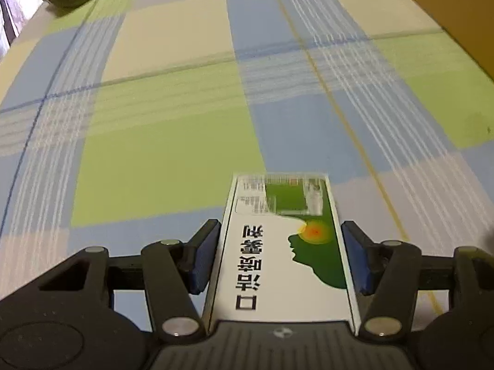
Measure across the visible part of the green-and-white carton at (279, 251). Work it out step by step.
True size ≈ 4.8 cm
Edges: (217, 251), (345, 253)
Size in the image = √((345 - 217)² + (253 - 251)²) = 128 px
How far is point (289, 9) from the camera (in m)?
0.410
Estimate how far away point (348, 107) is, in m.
0.282
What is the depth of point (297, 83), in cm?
30.7
